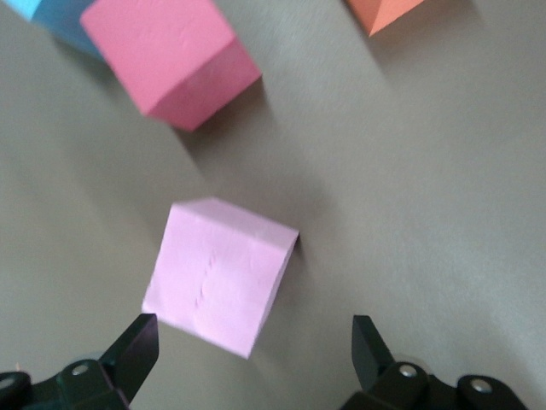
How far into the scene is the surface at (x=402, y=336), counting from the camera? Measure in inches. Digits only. 8.4
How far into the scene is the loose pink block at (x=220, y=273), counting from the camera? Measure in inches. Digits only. 6.5
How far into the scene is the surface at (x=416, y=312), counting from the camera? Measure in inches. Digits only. 8.3
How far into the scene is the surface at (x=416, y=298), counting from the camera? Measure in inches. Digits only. 8.2
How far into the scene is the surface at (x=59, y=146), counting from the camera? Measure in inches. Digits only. 9.4
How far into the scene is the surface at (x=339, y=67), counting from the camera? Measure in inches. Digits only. 8.0
